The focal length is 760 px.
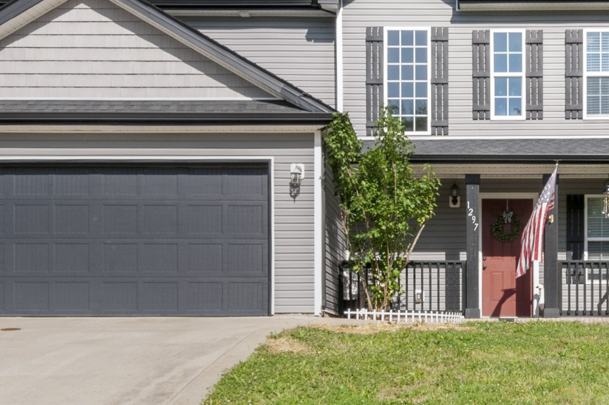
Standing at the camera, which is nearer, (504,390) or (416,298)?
(504,390)

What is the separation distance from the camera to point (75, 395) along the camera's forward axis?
21.6 ft

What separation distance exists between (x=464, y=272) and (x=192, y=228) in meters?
4.59

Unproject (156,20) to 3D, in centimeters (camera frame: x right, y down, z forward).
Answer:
(-224, -276, 1147)

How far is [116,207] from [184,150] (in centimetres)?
135

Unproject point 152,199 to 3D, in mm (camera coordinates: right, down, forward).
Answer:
(-2298, -40, 11429)

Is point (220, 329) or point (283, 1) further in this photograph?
point (283, 1)

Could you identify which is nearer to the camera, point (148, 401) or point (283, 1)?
point (148, 401)

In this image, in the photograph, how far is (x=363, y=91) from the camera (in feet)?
44.2

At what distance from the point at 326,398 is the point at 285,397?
1.11 ft

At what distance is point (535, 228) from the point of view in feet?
38.2

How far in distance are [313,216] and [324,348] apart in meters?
3.28

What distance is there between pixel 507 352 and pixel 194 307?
492cm

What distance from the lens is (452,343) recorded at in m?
8.76

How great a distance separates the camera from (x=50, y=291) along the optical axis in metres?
11.3

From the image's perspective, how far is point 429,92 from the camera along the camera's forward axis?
1354 centimetres

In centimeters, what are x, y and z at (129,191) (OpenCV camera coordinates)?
(-265, -17, 1144)

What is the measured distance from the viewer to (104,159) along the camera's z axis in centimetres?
1136

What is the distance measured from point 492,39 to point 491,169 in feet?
7.96

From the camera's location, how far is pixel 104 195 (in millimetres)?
11427

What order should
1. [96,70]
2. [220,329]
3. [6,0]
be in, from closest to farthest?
[220,329], [96,70], [6,0]

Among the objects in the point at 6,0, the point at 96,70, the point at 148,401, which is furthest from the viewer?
the point at 6,0

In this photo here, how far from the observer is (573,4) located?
1342 centimetres
